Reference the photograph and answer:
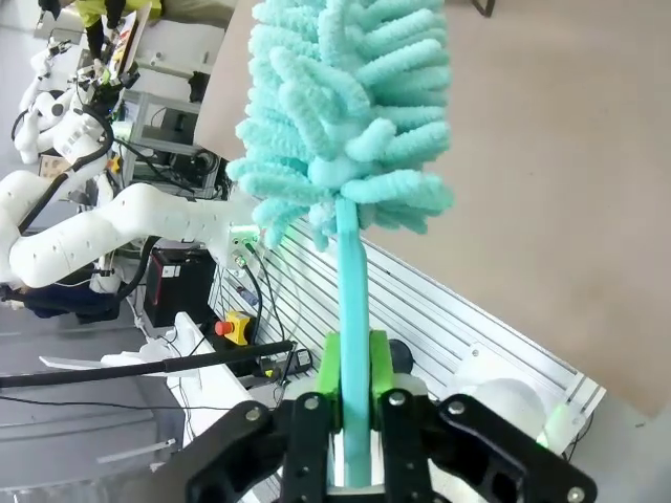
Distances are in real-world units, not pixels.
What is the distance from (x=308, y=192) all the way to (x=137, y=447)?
300.9 cm

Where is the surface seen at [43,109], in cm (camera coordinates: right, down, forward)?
(-141.0, -71.7, 133.0)

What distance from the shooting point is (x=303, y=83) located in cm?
10.5

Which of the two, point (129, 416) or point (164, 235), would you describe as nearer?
point (164, 235)

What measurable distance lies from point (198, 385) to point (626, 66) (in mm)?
1196

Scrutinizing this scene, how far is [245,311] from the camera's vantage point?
1.016 meters

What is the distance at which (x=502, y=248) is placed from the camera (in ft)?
1.358

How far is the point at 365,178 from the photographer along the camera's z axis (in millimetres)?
121

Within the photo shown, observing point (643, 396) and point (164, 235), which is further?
point (164, 235)

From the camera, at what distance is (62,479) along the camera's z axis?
1759 millimetres

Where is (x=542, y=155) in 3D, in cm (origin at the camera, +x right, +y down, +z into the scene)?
(23.8, -11.7, 37.7)

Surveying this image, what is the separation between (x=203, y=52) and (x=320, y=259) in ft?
8.555

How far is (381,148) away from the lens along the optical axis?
113 millimetres

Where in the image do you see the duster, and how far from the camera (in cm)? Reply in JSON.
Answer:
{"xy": [340, 114], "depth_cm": 11.3}

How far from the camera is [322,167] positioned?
11.8cm

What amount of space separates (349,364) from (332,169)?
62 millimetres

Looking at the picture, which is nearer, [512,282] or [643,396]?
[643,396]

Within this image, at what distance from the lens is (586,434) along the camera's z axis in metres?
1.023
